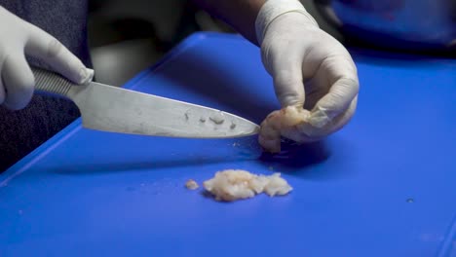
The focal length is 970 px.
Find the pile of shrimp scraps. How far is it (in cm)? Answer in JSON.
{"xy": [245, 185], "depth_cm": 96.5}
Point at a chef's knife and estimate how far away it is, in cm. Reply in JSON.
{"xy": [141, 110], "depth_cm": 101.1}
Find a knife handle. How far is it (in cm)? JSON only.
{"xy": [51, 83], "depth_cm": 98.1}
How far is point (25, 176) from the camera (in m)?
1.018
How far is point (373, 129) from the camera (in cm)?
107.5
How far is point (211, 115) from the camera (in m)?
1.022
